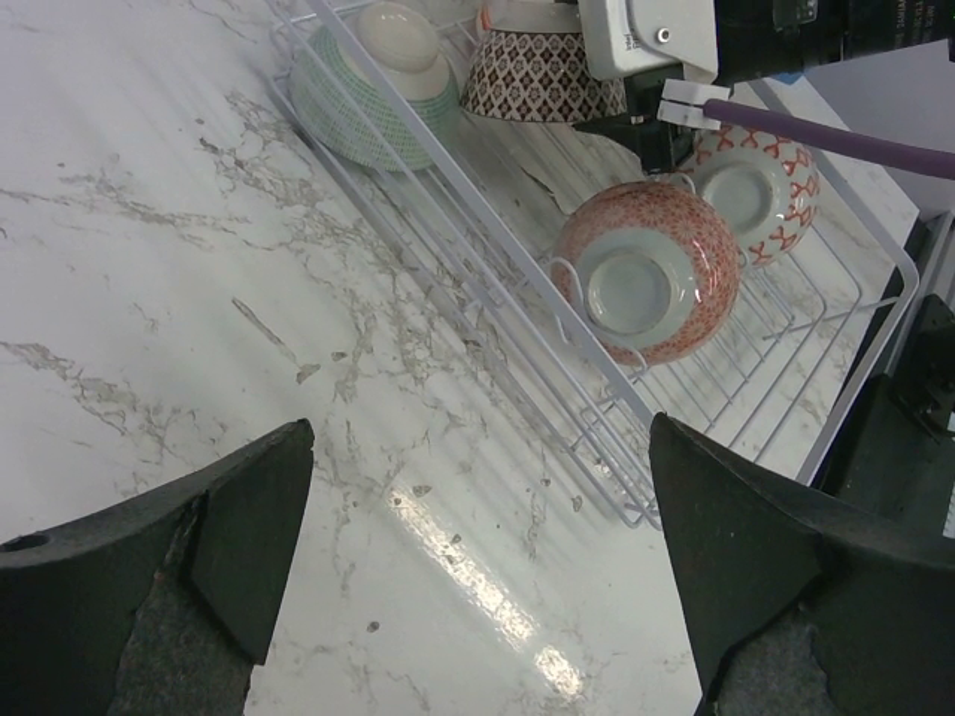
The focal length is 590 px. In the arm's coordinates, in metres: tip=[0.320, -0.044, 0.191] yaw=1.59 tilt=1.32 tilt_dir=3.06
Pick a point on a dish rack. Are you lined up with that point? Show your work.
Dish rack: pixel (452, 245)
Going straight down, the gripper lands at: (348, 529)
Error right in the image ≈ 0.053 m
Error up in the image ≈ 0.192 m
Image right, in the arm's axes = (cos(yaw), sin(yaw)) = (cos(1.59), sin(1.59)) = (-0.019, 1.000)
Image up, in the arm's axes = (-sin(yaw), cos(yaw)) = (-1.000, -0.019)
Move = error right × image right + error up × image up = 0.053 × (-0.019, 1.000) + 0.192 × (-1.000, -0.019) = (-0.193, 0.049) m
New position = tip + move = (0.320, -0.044) + (-0.193, 0.049) = (0.127, 0.005) m
Distance to move = √((-0.193)² + 0.049²) = 0.199 m
Lined up (within 0.02 m)? 0.199 ≥ 0.02, so no
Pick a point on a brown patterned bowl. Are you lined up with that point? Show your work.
Brown patterned bowl: pixel (651, 284)
Going straight down, the gripper lands at: (348, 529)
Error right in the image ≈ 0.131 m
Error up in the image ≈ 0.121 m
Image right, in the arm's axes = (cos(yaw), sin(yaw)) = (cos(1.59), sin(1.59)) = (-0.019, 1.000)
Image up, in the arm's axes = (-sin(yaw), cos(yaw)) = (-1.000, -0.019)
Move = error right × image right + error up × image up = 0.131 × (-0.019, 1.000) + 0.121 × (-1.000, -0.019) = (-0.123, 0.129) m
New position = tip + move = (0.320, -0.044) + (-0.123, 0.129) = (0.197, 0.085) m
Distance to move = √((-0.123)² + 0.129²) = 0.178 m
Lined up (within 0.02 m)? 0.178 ≥ 0.02, so no
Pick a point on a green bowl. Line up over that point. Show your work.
Green bowl: pixel (330, 118)
Going straight down, the gripper lands at: (348, 529)
Error right in the image ≈ -0.041 m
Error up in the image ≈ 0.231 m
Image right, in the arm's axes = (cos(yaw), sin(yaw)) = (cos(1.59), sin(1.59)) = (-0.019, 1.000)
Image up, in the arm's axes = (-sin(yaw), cos(yaw)) = (-1.000, -0.019)
Move = error right × image right + error up × image up = -0.041 × (-0.019, 1.000) + 0.231 × (-1.000, -0.019) = (-0.230, -0.045) m
New position = tip + move = (0.320, -0.044) + (-0.230, -0.045) = (0.090, -0.089) m
Distance to move = √((-0.230)² + (-0.045)²) = 0.234 m
Lined up already (within 0.02 m)? 0.234 ≥ 0.02, so no
